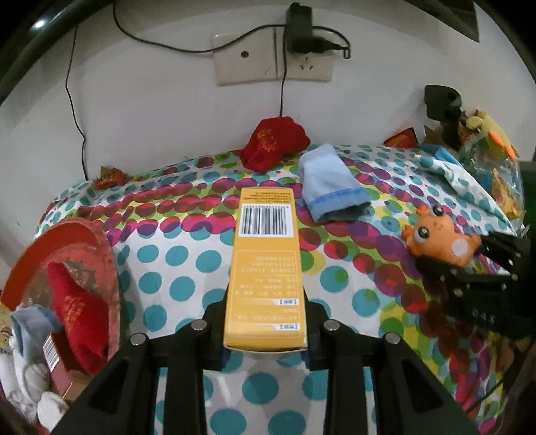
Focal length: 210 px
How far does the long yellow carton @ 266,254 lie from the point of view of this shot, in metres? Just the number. 0.088
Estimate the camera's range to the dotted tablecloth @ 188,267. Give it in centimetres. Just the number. 17.5
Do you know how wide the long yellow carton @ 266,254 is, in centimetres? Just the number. 2.9
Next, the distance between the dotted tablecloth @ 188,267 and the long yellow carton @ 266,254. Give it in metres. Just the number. 0.115
